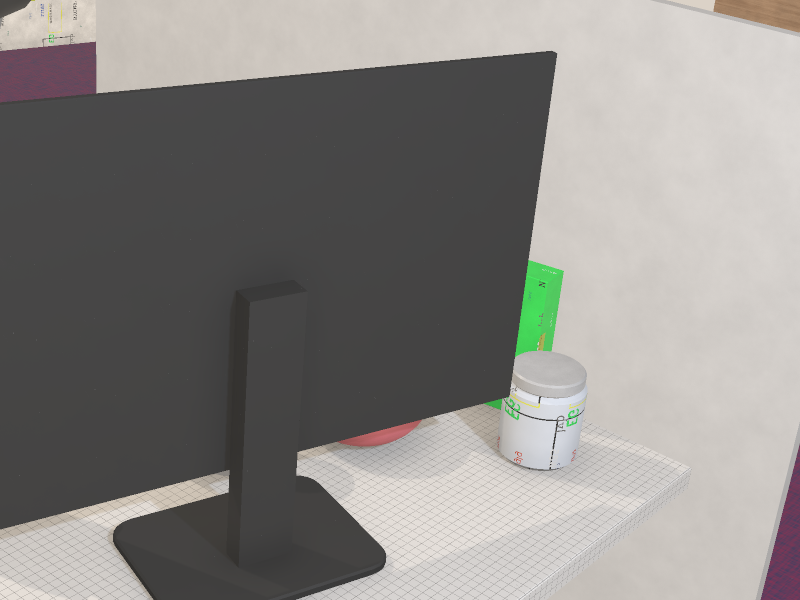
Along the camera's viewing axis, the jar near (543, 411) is 1.40 m out.
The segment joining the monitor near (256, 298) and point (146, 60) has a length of 1.29 m.
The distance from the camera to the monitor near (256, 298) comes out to 1.12 m.
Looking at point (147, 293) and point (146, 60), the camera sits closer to point (147, 293).
